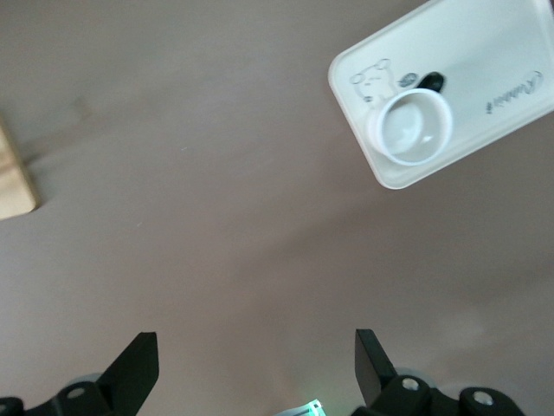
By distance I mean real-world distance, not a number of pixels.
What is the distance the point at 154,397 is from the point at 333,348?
0.350 m

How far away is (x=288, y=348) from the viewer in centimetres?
60.1

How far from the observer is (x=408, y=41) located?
0.472 metres

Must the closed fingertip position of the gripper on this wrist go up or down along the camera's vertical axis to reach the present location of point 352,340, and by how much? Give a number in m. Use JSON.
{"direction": "down", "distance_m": 0.166}

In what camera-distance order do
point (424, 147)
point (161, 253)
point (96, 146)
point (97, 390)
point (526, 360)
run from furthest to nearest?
point (526, 360) → point (161, 253) → point (96, 146) → point (424, 147) → point (97, 390)

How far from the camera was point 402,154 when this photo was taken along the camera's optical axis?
50.9 cm

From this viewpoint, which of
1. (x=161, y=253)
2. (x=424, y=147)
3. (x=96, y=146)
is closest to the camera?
(x=424, y=147)

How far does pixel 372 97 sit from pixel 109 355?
24.83 inches

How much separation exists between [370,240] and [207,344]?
34.1cm

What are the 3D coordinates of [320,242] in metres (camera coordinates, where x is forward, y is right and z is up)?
(0.550, 0.067, -0.050)

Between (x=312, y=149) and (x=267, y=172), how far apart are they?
78 millimetres

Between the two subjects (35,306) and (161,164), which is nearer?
(161,164)

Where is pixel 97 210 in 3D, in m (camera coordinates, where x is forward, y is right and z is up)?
(0.537, -0.294, 0.003)

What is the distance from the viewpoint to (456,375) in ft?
2.017

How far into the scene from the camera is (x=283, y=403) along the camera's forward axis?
63.1cm

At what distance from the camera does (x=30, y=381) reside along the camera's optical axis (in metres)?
0.621

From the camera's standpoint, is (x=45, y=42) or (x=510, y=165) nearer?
(x=45, y=42)

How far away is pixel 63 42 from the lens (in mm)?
475

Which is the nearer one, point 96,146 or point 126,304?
point 96,146

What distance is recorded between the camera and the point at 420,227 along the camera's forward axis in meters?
0.543

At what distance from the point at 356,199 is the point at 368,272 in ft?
0.420

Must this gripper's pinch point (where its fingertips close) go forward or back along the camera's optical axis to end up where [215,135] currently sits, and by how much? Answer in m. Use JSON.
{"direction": "forward", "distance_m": 0.343}

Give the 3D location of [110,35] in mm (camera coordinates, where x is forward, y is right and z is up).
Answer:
(472, -241, 250)

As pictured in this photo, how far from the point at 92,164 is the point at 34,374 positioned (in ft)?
1.383

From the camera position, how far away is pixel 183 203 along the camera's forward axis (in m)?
0.534

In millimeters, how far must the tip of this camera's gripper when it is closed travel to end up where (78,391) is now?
80

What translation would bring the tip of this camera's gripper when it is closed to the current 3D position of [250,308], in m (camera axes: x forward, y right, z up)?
(0.416, -0.040, -0.104)
